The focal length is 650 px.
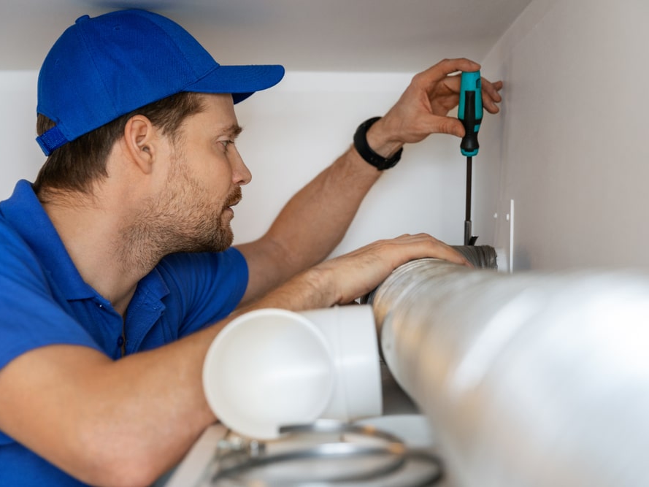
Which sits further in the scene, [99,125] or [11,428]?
[99,125]

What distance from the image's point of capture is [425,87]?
1.30 metres

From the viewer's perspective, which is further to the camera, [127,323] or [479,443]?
[127,323]

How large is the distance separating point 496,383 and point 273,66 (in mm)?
905

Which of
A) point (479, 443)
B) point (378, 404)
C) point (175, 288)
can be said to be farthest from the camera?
point (175, 288)

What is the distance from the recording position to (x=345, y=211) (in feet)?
4.67

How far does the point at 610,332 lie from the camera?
349mm

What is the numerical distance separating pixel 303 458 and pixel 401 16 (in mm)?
848

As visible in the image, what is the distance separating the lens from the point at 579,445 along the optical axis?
0.33 m

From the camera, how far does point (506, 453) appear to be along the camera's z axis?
376 millimetres

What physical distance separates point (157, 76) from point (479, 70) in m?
0.63

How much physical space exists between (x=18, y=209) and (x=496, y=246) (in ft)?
2.86

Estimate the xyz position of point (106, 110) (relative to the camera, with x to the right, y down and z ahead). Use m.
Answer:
(-0.35, -0.21, 1.05)

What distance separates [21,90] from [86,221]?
56 cm

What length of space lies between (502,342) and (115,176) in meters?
0.84

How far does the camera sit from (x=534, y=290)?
1.44 feet

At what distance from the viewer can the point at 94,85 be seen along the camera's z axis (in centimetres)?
105

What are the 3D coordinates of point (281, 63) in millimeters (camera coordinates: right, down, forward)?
(-94, -394, 1430)

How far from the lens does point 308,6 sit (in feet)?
3.64

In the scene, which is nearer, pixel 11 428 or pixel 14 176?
pixel 11 428

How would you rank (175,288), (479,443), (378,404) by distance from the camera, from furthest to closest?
(175,288) → (378,404) → (479,443)

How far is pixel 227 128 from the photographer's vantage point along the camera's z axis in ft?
3.82

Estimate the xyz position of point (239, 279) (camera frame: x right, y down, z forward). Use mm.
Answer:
(-184, 77, 1409)
